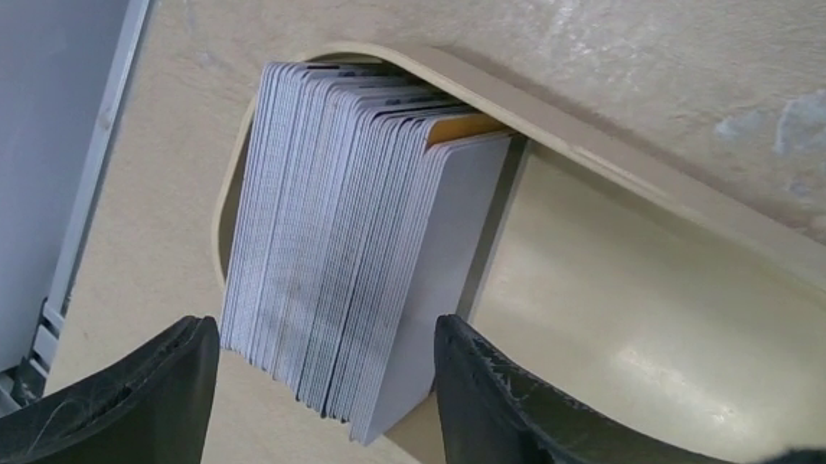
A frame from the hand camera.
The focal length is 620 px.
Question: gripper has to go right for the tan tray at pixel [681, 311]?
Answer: yes

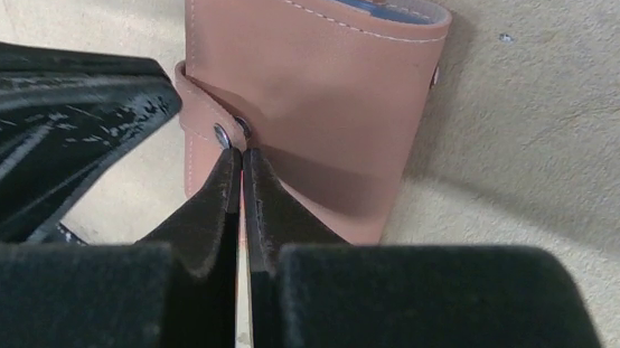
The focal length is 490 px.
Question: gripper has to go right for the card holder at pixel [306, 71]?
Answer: yes

